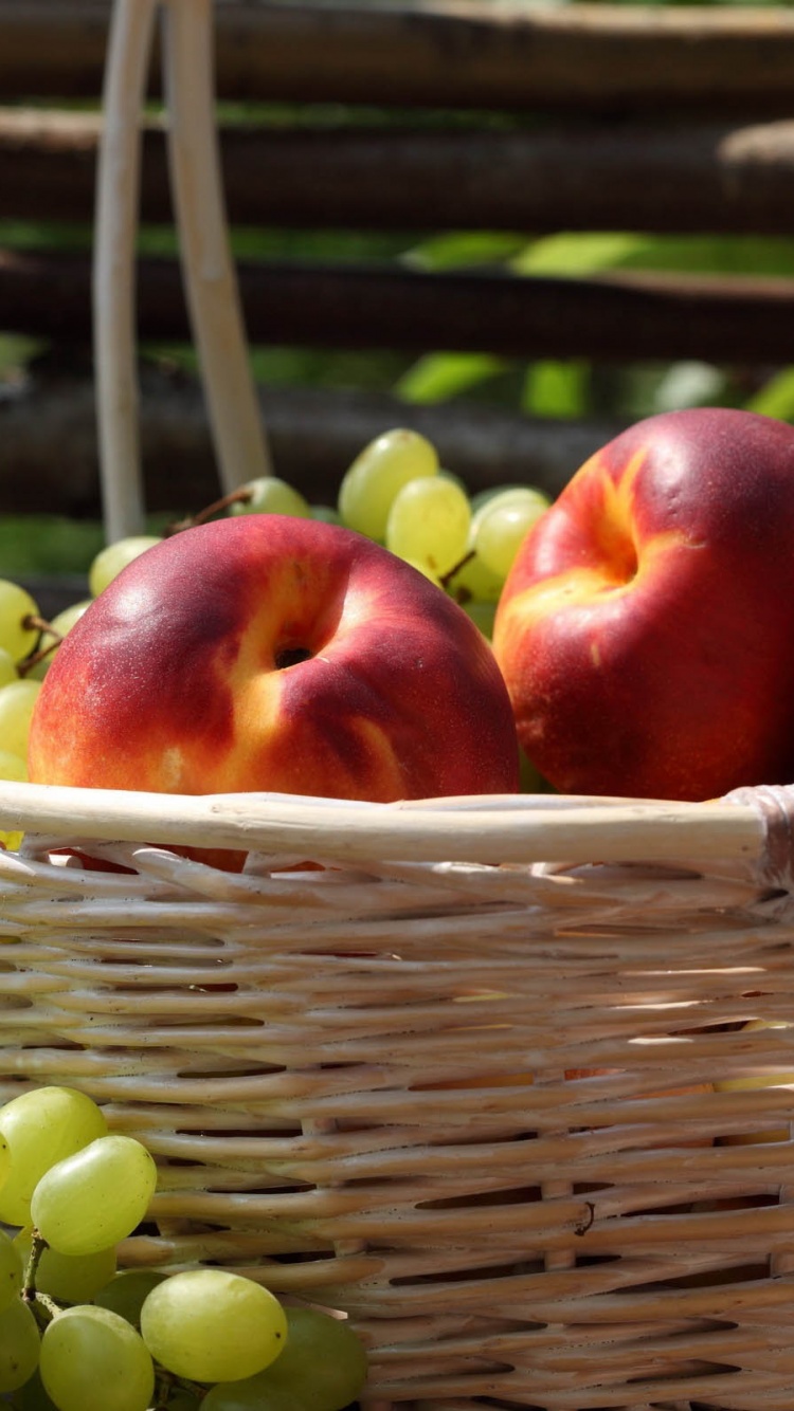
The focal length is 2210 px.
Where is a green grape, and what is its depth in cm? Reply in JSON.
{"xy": [212, 1325], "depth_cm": 29.7}
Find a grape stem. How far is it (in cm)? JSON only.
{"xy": [30, 1288], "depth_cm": 31.6}
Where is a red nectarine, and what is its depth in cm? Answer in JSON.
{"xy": [275, 676], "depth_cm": 33.4}
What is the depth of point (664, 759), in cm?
36.3
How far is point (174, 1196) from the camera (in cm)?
31.9
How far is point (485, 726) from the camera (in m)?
0.341
